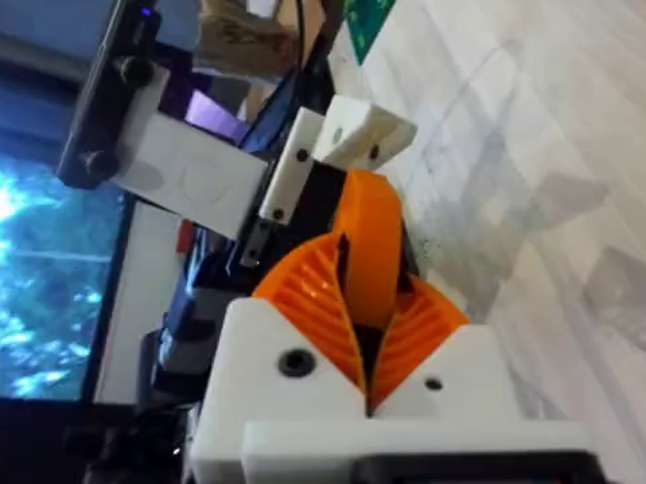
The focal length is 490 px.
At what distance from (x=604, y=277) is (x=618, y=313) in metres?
0.024

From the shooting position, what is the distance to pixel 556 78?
359 mm

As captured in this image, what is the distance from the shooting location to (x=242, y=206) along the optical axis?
331 mm

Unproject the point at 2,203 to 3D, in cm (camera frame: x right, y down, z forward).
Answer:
(-168.7, -20.4, 272.6)

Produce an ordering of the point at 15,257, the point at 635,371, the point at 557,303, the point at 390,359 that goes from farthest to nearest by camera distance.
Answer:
1. the point at 15,257
2. the point at 557,303
3. the point at 635,371
4. the point at 390,359

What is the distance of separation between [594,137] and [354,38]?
0.532 metres

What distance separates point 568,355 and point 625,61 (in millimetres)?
194

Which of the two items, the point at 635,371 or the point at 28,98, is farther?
the point at 28,98

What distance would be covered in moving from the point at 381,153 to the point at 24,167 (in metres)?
3.033

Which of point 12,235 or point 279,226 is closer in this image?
point 279,226

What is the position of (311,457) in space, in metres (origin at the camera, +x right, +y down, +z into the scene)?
(-0.002, 0.045, 0.103)

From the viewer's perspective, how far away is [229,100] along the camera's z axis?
6.591 ft

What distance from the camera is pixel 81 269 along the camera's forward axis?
2725mm

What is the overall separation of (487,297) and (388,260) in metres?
0.232

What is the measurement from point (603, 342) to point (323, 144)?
20.3 centimetres

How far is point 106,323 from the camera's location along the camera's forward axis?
253.4 cm

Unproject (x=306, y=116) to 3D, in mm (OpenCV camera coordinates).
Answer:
(-10, -75, 294)

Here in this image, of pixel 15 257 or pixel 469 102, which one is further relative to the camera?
pixel 15 257

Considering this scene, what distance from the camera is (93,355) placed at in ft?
8.048

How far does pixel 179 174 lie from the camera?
1.084 feet

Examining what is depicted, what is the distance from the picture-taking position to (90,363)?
7.984ft

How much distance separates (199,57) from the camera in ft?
4.712

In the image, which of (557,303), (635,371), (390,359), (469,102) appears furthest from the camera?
(469,102)
